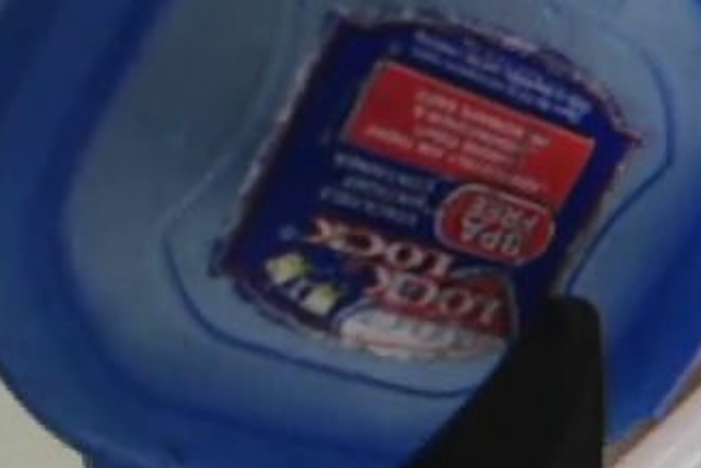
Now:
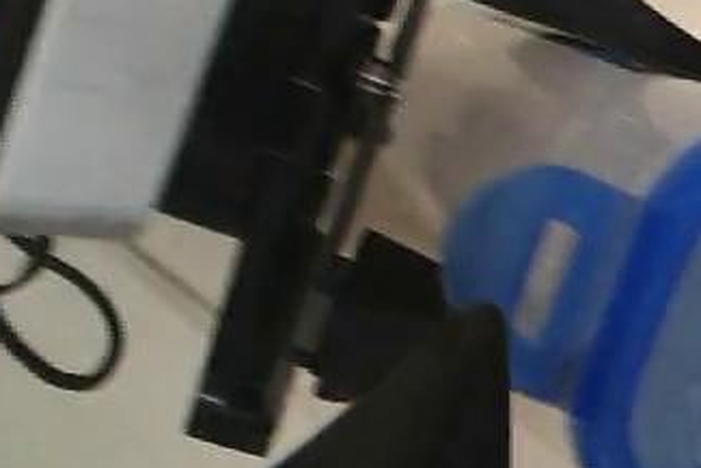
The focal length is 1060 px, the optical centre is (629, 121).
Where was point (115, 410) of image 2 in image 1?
out of view
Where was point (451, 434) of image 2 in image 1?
on the gripper
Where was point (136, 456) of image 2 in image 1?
out of view
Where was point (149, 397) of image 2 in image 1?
out of view
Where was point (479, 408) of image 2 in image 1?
on the gripper
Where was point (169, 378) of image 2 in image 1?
out of view
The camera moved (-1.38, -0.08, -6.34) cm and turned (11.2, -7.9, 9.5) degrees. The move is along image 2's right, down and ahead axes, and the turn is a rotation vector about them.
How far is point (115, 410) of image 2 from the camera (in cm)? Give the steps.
In image 1: out of view, so can't triangulate
Depth ≈ 35.7 cm
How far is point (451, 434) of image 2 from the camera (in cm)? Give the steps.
In image 1: it moves with the camera, so can't triangulate
Depth ≈ 9.1 cm
